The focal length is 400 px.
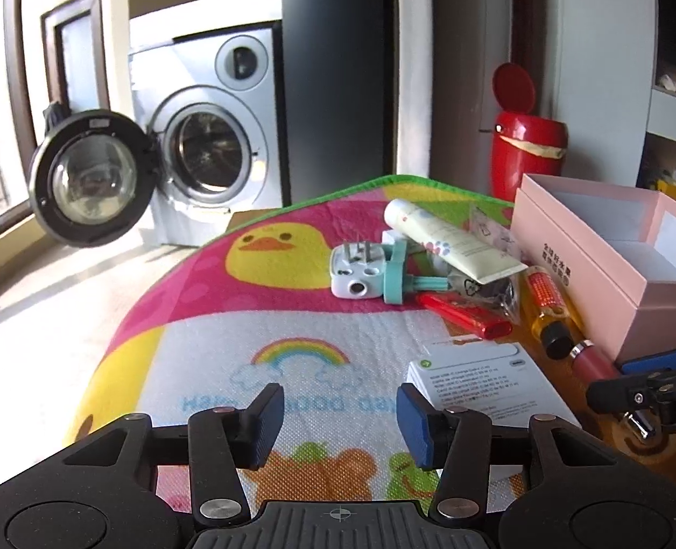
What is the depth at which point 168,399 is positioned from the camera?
20.4cm

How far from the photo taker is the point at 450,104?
129.3cm

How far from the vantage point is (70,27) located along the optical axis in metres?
1.228

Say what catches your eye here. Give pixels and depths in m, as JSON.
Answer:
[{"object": "bright cartoon mat", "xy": [284, 348], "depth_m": 0.237}, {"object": "white carton", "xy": [488, 386], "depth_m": 0.171}, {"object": "red bin", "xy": [529, 150], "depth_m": 1.075}, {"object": "washing machine", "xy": [208, 144], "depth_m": 1.435}, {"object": "white plug", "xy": [358, 275], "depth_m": 0.278}]

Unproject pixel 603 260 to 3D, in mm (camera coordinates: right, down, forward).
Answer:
(175, -11, 225)

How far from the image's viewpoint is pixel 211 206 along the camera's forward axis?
1.424 metres

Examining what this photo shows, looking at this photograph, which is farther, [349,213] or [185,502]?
[349,213]

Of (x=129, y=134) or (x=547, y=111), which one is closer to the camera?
(x=129, y=134)

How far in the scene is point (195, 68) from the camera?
1161 mm

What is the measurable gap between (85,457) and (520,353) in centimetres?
19.5

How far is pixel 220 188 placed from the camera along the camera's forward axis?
1.444 m

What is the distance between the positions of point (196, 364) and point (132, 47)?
149.5 cm

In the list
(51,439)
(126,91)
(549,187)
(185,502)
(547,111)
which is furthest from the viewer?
(547,111)

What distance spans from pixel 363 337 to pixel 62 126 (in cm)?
135.5

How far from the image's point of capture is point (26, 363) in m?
0.970

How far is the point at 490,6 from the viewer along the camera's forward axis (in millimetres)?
1089

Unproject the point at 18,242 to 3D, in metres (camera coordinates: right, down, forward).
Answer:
(-1.517, -0.173, 1.467)

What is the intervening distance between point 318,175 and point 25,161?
1569 mm
